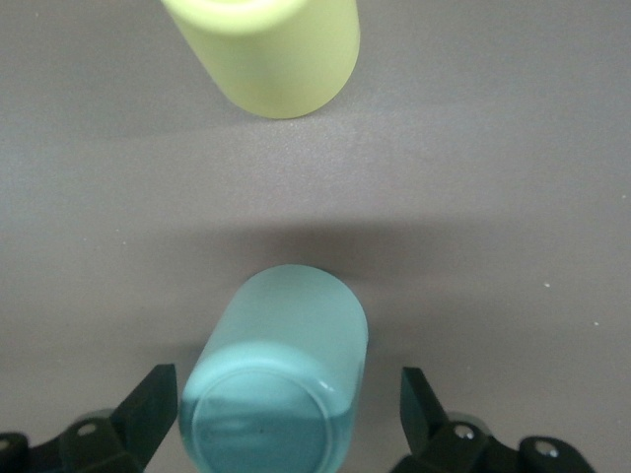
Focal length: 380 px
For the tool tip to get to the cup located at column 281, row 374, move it 0.0 cm left, 2.5 cm up and 4.8 cm back.
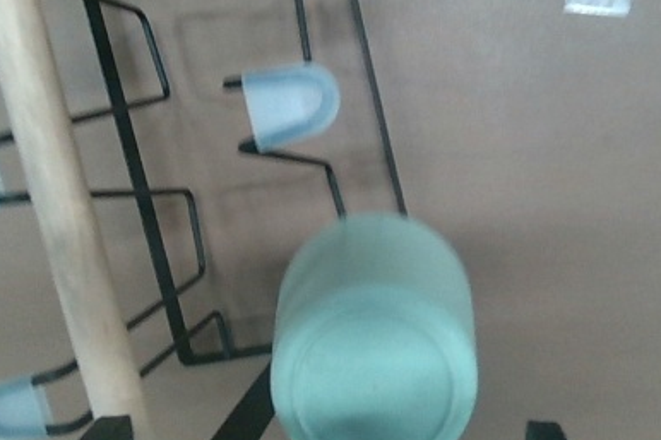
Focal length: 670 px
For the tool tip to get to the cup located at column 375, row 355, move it 1.0 cm right, 1.6 cm up and 1.3 cm forward.
